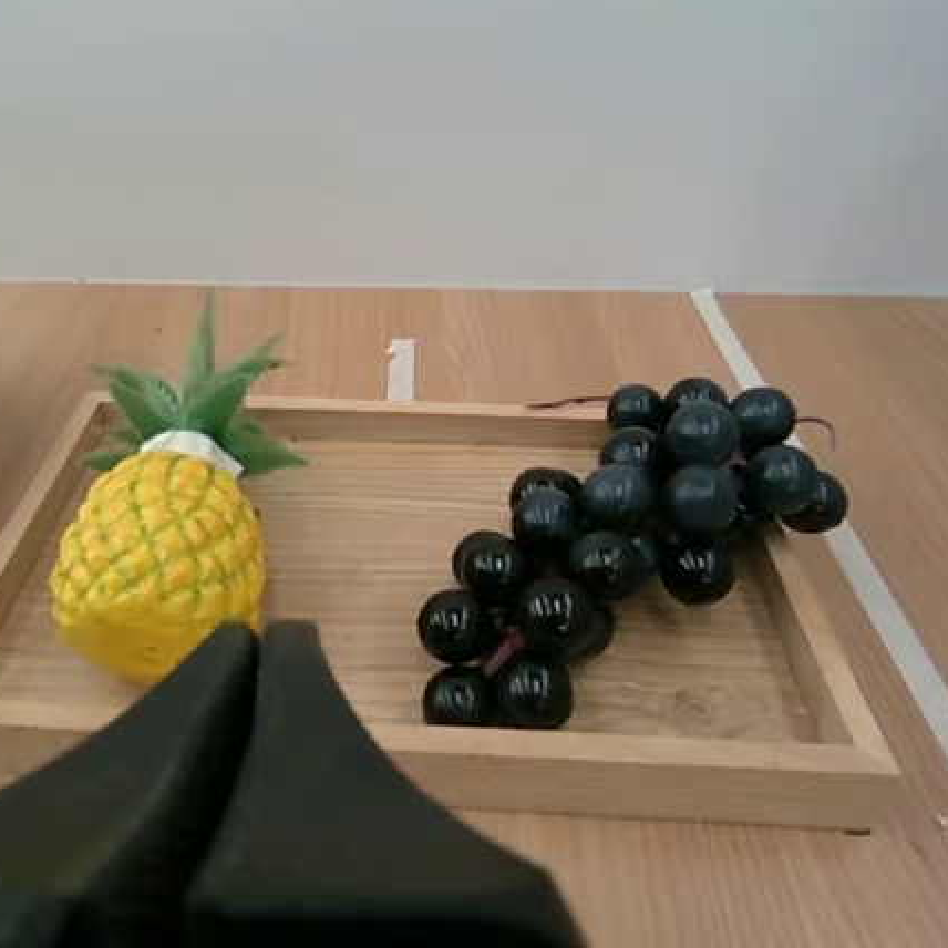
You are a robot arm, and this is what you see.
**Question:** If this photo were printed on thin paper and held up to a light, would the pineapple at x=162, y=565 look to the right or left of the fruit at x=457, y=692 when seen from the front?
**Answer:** Left.

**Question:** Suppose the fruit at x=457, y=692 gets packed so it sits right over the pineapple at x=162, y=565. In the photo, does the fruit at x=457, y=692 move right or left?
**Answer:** Left.

